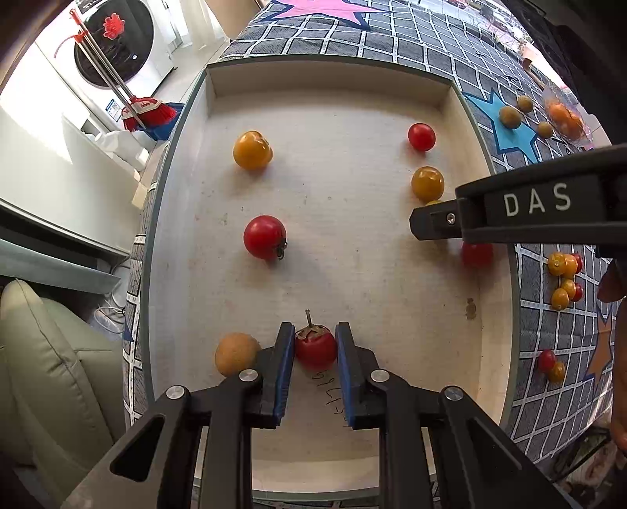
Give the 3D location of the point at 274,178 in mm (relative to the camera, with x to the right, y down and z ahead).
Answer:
(-27, -57, 148)

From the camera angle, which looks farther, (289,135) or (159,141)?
(159,141)

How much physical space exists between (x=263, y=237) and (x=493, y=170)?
15.5 centimetres

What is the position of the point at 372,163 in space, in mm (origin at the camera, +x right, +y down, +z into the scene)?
(39, -71, 152)

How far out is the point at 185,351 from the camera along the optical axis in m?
0.127

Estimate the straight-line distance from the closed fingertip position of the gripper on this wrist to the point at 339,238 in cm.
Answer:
5.4

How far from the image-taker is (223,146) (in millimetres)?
152

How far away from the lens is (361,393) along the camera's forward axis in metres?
0.072

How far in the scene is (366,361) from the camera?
90 millimetres

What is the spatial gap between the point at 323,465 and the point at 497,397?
120 millimetres

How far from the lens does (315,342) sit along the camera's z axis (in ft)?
0.350

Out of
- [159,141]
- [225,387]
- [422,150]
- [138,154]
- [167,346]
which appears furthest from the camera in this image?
[159,141]

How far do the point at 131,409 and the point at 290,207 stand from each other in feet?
0.628

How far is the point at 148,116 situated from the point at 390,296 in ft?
3.352

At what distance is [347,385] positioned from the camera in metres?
0.078

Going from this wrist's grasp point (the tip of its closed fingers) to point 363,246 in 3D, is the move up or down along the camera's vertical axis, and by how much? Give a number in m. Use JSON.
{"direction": "up", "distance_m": 0.047}

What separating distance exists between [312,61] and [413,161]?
0.113 m

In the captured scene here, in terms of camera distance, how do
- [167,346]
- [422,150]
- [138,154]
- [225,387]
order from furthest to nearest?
[138,154] → [422,150] → [167,346] → [225,387]

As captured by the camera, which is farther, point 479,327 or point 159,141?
point 159,141

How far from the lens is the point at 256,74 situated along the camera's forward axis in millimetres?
146

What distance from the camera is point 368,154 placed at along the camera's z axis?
153 mm

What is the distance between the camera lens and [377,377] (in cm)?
7.6

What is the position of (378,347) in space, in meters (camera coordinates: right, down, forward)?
(0.036, 0.047, 0.131)

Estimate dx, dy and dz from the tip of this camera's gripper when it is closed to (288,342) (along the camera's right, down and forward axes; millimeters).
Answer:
(-11, -2, -31)

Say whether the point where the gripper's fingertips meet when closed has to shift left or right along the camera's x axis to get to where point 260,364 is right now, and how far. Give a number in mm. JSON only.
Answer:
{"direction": "left", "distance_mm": 21}

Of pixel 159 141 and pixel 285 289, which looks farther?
pixel 159 141

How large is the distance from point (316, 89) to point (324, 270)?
0.506ft
